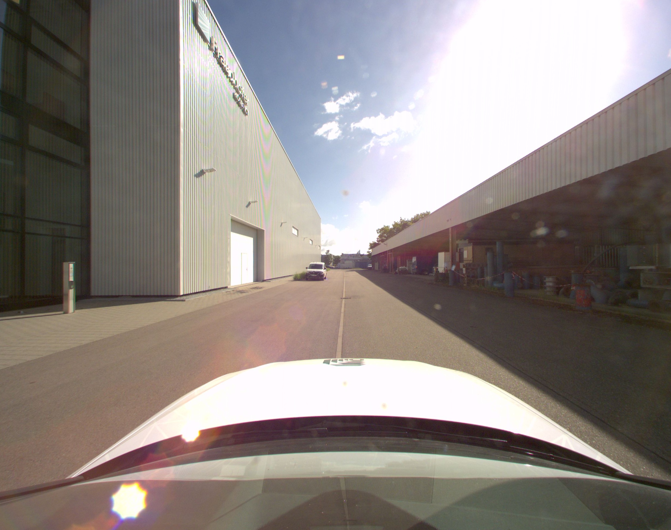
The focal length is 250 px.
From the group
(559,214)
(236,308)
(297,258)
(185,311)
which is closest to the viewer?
(185,311)

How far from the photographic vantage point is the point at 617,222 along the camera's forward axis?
776 inches

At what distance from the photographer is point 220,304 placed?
9.43 m

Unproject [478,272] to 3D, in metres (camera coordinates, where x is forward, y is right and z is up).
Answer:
(15.77, 8.69, -0.57)

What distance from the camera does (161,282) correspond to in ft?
34.6

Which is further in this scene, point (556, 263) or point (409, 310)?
point (556, 263)

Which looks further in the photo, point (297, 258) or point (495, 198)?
point (297, 258)

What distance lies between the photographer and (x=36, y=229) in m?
10.7

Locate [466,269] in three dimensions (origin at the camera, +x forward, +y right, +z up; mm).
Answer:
(15295, 7713, -329)

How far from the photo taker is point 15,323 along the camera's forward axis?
6.25 metres

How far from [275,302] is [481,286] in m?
10.7

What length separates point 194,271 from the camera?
37.8 ft

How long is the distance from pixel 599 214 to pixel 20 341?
2804cm

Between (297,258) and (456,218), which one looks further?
(297,258)

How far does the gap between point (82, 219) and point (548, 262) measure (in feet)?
81.8

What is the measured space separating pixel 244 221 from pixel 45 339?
1314 cm

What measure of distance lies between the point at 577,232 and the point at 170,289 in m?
32.3

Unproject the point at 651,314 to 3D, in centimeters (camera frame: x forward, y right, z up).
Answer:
(613, 760, -122)

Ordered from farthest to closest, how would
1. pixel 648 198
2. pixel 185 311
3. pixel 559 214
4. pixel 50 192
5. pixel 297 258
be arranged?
pixel 297 258
pixel 559 214
pixel 648 198
pixel 50 192
pixel 185 311

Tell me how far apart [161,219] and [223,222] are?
12.9ft

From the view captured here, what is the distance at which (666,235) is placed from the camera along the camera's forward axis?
28.1 ft

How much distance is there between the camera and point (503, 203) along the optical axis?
460 inches

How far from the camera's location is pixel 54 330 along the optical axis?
5540 mm
